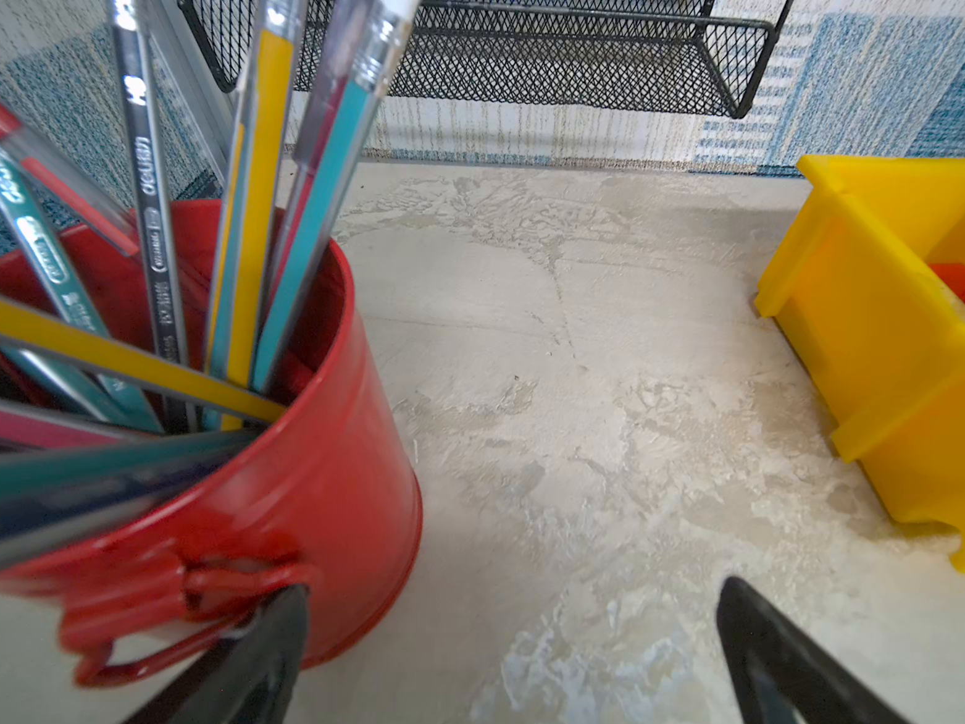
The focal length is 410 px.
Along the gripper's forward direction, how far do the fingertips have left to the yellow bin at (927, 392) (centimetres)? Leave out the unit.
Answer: 6.5
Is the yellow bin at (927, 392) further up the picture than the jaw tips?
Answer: yes
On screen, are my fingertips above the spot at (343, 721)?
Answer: yes
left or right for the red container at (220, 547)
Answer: left
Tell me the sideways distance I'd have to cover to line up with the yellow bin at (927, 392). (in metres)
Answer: right by 0.149
